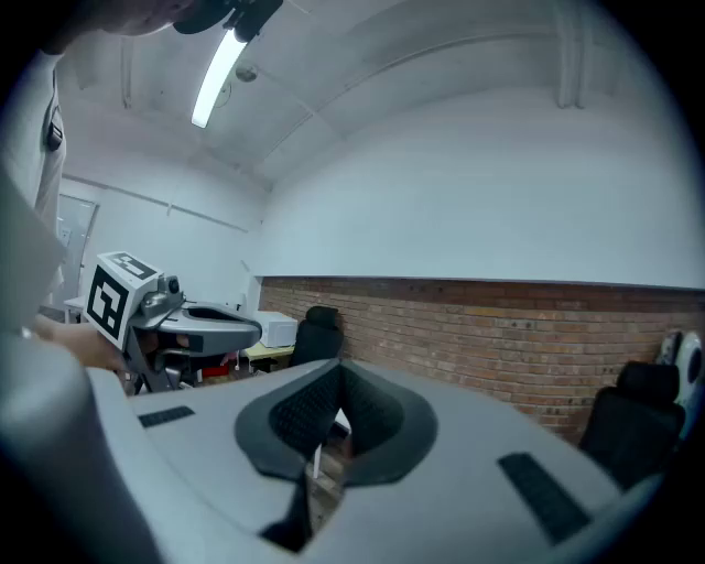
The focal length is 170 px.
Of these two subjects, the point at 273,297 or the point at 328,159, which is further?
the point at 273,297

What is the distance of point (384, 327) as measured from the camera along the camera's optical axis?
1126 mm

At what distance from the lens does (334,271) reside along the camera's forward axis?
1304mm

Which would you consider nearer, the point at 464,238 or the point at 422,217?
the point at 464,238

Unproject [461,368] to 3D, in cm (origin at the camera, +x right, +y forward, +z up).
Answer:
(64.3, 79.5, -50.3)

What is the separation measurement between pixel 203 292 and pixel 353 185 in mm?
2158

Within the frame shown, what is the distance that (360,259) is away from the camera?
1171 mm

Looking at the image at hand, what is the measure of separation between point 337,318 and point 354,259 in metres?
0.527

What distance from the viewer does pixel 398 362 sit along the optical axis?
3.353 ft

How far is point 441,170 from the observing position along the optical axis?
35.50 inches

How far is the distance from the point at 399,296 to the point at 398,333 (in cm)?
24.6

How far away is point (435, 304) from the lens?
0.957 meters

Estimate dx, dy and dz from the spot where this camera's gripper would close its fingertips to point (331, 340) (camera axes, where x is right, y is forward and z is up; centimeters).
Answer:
(-13.5, 110.3, -39.4)

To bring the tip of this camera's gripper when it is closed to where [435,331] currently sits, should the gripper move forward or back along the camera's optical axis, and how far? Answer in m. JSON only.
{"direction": "forward", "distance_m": 0.822}

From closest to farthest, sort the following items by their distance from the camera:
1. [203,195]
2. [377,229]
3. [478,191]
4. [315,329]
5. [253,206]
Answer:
1. [478,191]
2. [377,229]
3. [315,329]
4. [203,195]
5. [253,206]

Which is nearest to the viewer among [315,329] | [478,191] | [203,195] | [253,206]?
[478,191]

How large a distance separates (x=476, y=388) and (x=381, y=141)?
1.989 m

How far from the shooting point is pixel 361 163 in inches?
51.87

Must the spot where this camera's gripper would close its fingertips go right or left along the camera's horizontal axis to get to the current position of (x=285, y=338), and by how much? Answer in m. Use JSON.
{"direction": "left", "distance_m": 0.553}

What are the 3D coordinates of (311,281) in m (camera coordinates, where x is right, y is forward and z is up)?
(-0.392, 1.655, 0.002)

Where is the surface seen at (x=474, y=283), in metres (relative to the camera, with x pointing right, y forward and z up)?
(0.725, 0.840, -0.012)

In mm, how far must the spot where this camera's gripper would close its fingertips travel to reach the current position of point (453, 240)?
965

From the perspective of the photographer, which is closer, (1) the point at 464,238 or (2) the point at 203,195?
(1) the point at 464,238

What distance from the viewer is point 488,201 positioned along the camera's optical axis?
722 millimetres

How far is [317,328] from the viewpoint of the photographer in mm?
1323

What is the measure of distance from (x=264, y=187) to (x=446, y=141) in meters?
2.601

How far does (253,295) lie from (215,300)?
1.782 ft
